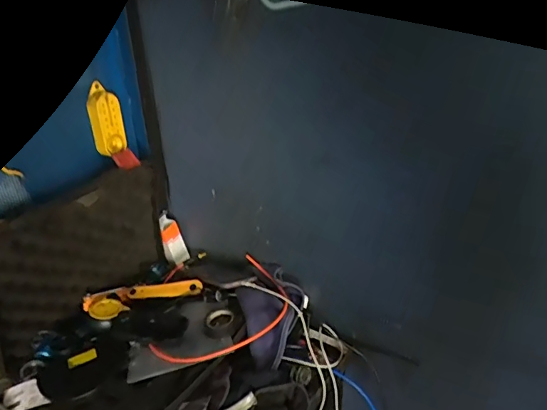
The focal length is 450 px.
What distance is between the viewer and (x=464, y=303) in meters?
0.585

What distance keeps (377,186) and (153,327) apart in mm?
416

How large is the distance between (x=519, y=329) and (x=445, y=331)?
100mm

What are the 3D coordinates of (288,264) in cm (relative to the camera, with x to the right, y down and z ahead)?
(2.5, 10.3, 78.3)

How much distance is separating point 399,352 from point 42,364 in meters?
0.556

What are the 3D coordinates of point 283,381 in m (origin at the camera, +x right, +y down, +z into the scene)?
(0.014, 0.260, 0.669)

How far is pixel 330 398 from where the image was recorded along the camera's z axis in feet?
2.297

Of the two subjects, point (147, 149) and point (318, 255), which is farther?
point (147, 149)

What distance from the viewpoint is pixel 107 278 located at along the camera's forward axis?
0.810 m

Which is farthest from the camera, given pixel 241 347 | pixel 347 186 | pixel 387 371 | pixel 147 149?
pixel 147 149

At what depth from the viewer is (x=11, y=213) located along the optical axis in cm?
67.6

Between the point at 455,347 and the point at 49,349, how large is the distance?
60.6 centimetres

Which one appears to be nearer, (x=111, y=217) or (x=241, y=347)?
(x=241, y=347)

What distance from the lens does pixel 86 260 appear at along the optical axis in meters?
0.759

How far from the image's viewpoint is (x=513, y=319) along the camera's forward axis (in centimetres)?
56.0

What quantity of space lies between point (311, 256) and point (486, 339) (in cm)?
27.5

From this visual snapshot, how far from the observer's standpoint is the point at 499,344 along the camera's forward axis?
1.956 ft

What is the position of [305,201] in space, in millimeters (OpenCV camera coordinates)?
(48, -6, 671)

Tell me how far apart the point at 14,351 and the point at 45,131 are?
0.358m

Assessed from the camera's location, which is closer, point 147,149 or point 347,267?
point 347,267

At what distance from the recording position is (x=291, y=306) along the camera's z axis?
2.395 ft

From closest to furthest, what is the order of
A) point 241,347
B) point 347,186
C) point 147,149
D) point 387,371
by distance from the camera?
point 347,186
point 241,347
point 387,371
point 147,149

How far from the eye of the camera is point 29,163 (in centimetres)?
78.8
